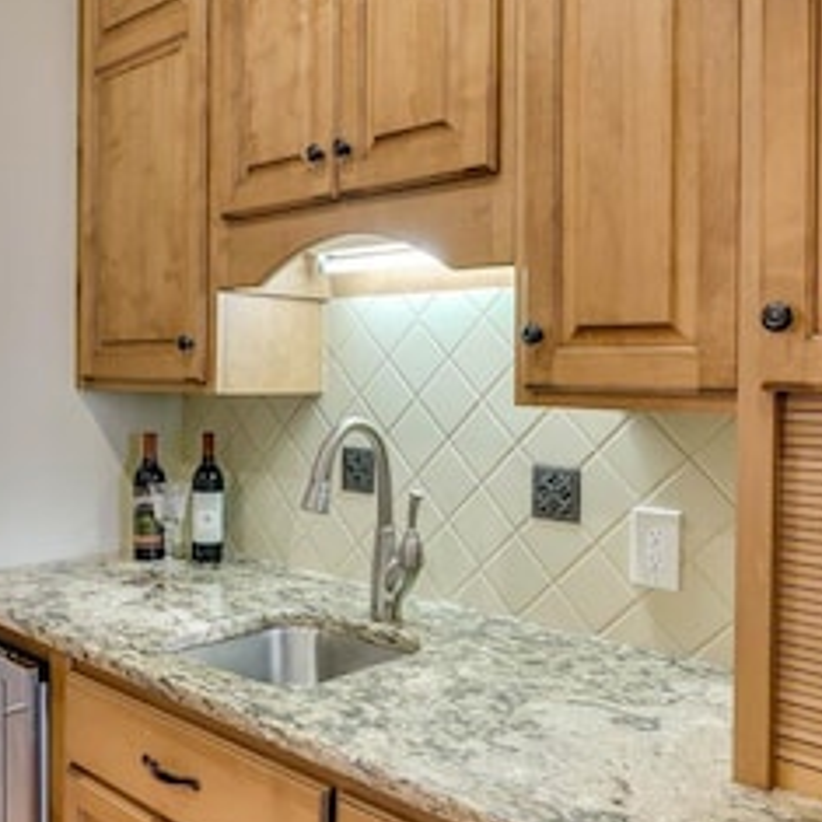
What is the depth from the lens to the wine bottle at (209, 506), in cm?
229.9
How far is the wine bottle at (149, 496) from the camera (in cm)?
232.9
